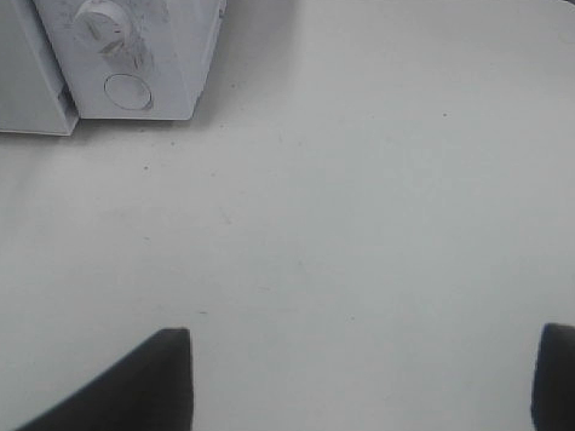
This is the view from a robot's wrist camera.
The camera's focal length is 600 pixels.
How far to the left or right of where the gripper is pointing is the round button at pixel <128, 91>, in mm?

181 mm to the left.

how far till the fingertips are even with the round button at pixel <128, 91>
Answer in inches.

About 15.5 in.

